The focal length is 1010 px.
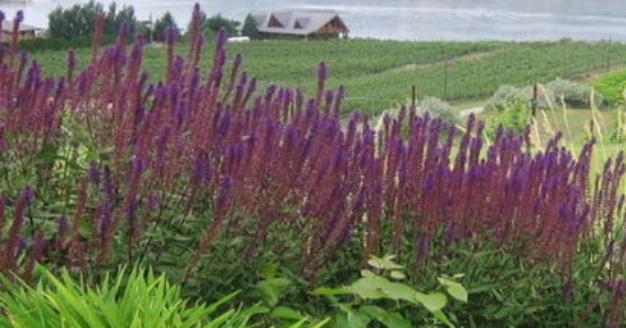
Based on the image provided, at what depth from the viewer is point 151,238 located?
122 inches

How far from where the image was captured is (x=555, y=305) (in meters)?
3.71

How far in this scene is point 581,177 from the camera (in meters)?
3.85

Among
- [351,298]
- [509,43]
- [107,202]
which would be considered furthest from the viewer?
[509,43]

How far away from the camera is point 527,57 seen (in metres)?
57.4

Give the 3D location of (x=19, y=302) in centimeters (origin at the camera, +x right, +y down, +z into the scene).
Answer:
(-75, 35, 273)

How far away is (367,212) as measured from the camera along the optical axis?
3.54 meters

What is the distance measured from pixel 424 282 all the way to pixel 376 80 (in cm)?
4363

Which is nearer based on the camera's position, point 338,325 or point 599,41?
point 338,325

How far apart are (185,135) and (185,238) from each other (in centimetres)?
41

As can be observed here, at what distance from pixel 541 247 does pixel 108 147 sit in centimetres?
154

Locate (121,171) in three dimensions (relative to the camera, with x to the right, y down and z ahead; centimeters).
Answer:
(-57, 2, 314)

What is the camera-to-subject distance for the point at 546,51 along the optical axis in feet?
199

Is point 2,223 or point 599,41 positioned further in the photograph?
point 599,41

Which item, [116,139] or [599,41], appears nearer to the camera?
[116,139]

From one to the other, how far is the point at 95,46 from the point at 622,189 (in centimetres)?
292

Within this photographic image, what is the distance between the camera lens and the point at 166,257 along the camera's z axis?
3.15 meters

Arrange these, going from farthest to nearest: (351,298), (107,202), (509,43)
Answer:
(509,43), (351,298), (107,202)

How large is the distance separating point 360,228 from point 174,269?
74 cm

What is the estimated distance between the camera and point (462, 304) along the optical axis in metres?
3.61

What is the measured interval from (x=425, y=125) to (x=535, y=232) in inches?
22.5

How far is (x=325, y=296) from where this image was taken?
348cm

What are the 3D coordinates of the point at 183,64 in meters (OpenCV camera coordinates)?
(-0.45, -0.35, 3.61)
